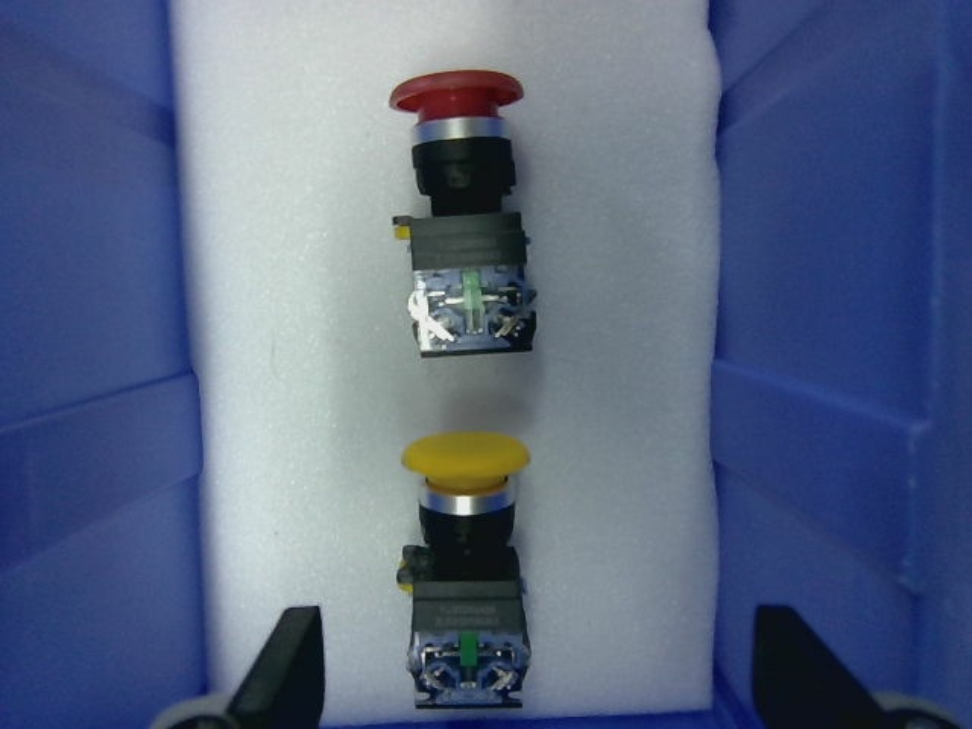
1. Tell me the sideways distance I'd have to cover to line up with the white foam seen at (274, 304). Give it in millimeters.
left by 83 mm
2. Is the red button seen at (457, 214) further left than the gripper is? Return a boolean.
true
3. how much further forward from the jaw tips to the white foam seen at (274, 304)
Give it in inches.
approximately 3.0 in
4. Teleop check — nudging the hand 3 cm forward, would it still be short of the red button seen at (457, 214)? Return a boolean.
true
